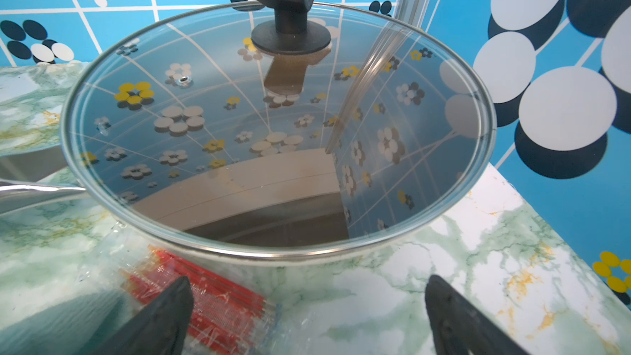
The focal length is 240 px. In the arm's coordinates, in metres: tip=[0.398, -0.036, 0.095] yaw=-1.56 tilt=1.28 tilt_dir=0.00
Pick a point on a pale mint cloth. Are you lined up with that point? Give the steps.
Pale mint cloth: at (39, 333)
Going straight down, the gripper lands at: (296, 340)
Offset right in the image ≈ -0.156 m
Offset up in the image ≈ 0.000 m
Image right, in the arm's axes = (cos(yaw), sin(yaw)) = (cos(-1.56), sin(-1.56)) = (0.011, -1.000)
Image up, in the arm's axes = (-sin(yaw), cos(yaw)) = (1.000, 0.011)
Move = offset right × image right + offset up × image up = -0.156 × (0.011, -1.000) + 0.000 × (1.000, 0.011) = (-0.002, 0.156) m
Target = tip + move = (0.398, -0.036) + (-0.002, 0.156) = (0.396, 0.120) m
Length of the move = √((-0.002)² + 0.156²) = 0.156 m
Lined up (within 0.02 m)? 0.156 ≥ 0.02, so no
